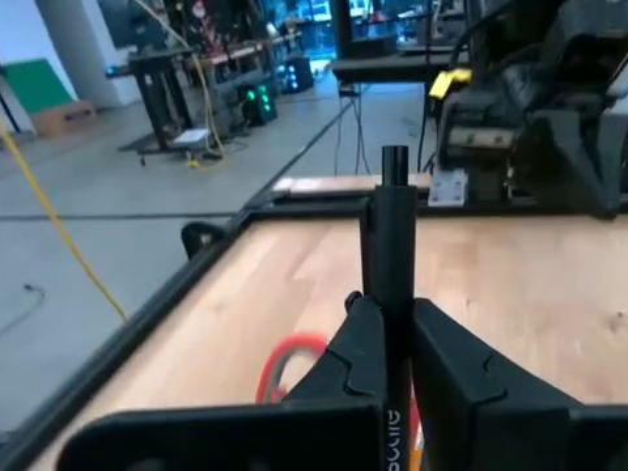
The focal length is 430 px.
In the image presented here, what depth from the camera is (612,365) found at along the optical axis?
0.323m

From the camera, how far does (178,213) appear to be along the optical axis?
3122 millimetres

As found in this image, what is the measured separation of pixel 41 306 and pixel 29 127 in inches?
180.40

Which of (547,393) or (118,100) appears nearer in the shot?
(547,393)

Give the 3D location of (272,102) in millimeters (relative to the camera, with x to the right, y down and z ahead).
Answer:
(-469, -1551, 5033)

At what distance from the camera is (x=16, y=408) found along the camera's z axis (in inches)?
66.52

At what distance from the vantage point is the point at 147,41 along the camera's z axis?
3939 millimetres

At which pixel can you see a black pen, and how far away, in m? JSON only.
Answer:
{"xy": [391, 249], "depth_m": 0.100}

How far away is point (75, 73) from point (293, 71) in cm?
292.7

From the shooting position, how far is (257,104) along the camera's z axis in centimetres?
488.7

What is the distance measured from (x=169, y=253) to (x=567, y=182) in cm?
256.9

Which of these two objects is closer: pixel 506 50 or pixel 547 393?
pixel 547 393

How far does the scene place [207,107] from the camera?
14.227ft

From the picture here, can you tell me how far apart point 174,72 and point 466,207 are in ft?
13.671

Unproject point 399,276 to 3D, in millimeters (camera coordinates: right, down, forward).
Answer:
(21, 10, 100)

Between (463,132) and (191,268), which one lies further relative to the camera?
(191,268)

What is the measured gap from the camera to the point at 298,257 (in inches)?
22.61

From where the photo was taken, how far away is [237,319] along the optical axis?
479mm
